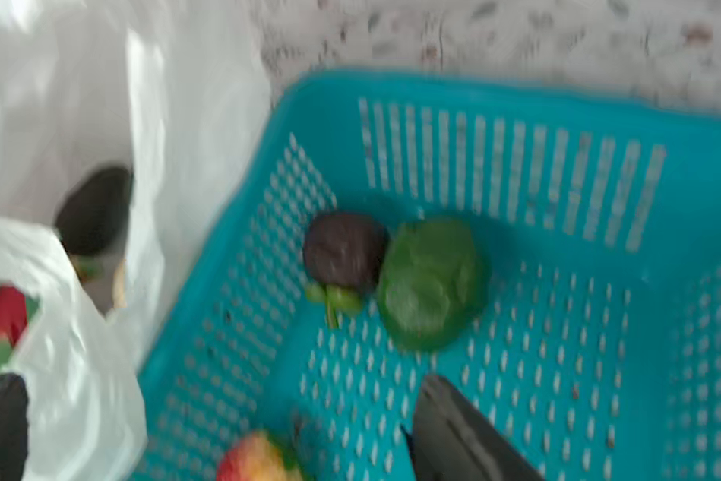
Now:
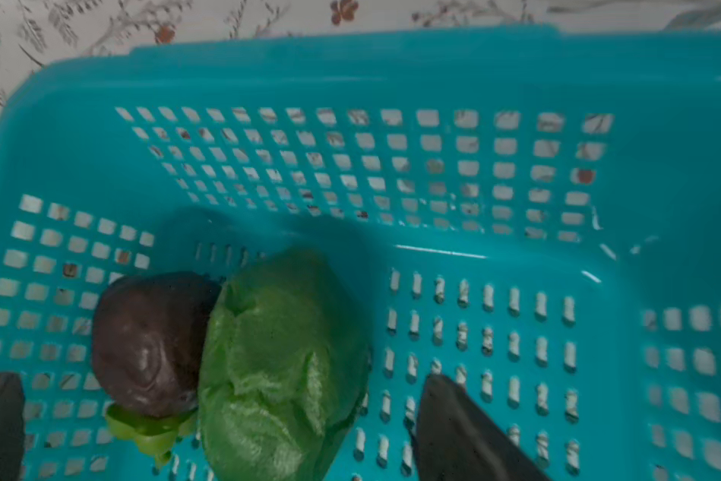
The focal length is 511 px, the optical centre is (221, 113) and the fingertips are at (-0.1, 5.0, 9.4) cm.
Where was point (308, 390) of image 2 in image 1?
[460, 278]
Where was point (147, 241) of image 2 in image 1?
[334, 201]
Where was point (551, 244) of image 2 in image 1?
[619, 254]
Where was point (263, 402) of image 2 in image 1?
[433, 273]
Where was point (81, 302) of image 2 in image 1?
[299, 217]
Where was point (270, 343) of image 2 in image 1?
[440, 244]
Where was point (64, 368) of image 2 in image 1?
[283, 249]
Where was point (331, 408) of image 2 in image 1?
[472, 294]
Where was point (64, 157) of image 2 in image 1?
[315, 123]
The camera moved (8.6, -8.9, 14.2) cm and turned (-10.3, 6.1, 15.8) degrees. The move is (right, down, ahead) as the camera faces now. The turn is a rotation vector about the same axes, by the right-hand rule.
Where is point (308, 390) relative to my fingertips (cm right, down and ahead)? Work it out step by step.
Same point in image 1: (460, 278)
Lens distortion: small
Without the rotation = (460, 278) rotated by (10.3, -6.1, -15.8) degrees = (412, 119)
Shift in y = 119 − 390 = -271 px
Pixels from centre = 119 − 113 = 6 px
Depth = (focal length × move down − pixels from centre × move ahead) ÷ shift = (511 × (-8.9) − 6 × 14.2) ÷ (-271) = (-4547.9 − 85.2) ÷ (-271) = -4633.1 ÷ (-271) = 17.1 cm
Right of the camera ≈ 2.9 cm
Down from the camera ≈ 8.7 cm
From the fingertips = (right, down, depth) − fingertips = (2.9, 8.7, 17.1) − (-0.1, 5.0, 9.4) = (3.0, 3.7, 7.7) cm
Between the fingers? no
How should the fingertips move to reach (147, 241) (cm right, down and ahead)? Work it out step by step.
Same point in image 1: (334, 201)
Lens distortion: small
Without the rotation = (334, 201) rotated by (10.3, -6.1, -15.8) degrees = (284, 83)
Shift in y = 83 − 241 = -158 px
Pixels from centre = 83 − 113 = -30 px
Depth = (focal length × move down − pixels from centre × move ahead) ÷ shift = (511 × (-8.9) − (-30) × 14.2) ÷ (-158) = (-4547.9 − (-426)) ÷ (-158) = -4121.9 ÷ (-158) = 26.1 cm
Right of the camera ≈ -3.8 cm
Down from the camera ≈ 6.1 cm
From the fingertips = (right, down, depth) − fingertips = (-3.8, 6.1, 26.1) − (-0.1, 5.0, 9.4) = (-3.7, 1.1, 16.7) cm
Between the fingers? no
